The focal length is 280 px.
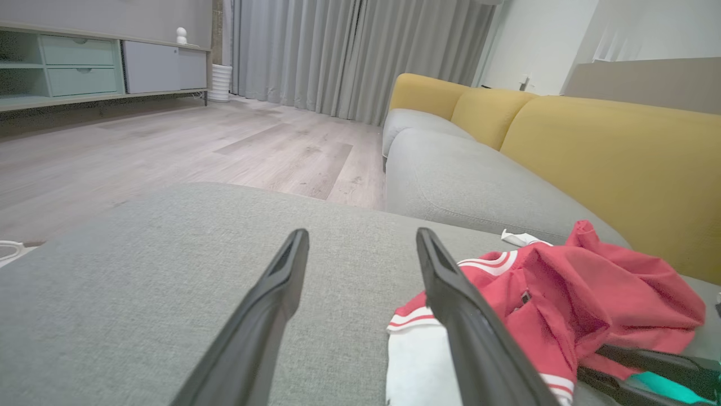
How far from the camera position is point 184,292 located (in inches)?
8.40

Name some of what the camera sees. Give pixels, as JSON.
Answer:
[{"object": "garment", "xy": [591, 287]}]

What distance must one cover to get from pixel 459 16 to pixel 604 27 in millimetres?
1880

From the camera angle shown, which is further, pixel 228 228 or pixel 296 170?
pixel 296 170

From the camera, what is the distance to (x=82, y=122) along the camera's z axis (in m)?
1.529

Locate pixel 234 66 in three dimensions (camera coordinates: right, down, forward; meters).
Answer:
(-1.493, -1.776, 3.219)

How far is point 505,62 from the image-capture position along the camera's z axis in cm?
237.0

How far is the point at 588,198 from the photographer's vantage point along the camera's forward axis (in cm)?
85.8

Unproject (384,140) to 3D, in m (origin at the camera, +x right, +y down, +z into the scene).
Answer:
(0.176, -0.546, 2.006)

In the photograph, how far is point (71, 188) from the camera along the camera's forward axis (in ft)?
3.053

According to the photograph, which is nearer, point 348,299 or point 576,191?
point 348,299

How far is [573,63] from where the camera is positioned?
1502mm

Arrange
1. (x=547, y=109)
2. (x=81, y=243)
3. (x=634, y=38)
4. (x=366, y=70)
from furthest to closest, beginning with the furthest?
1. (x=366, y=70)
2. (x=634, y=38)
3. (x=547, y=109)
4. (x=81, y=243)

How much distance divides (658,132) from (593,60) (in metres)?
1.097

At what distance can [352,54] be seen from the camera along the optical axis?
3.128m

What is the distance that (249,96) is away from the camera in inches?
132.75

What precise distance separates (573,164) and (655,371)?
0.968 meters

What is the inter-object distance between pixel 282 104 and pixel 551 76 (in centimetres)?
281.7
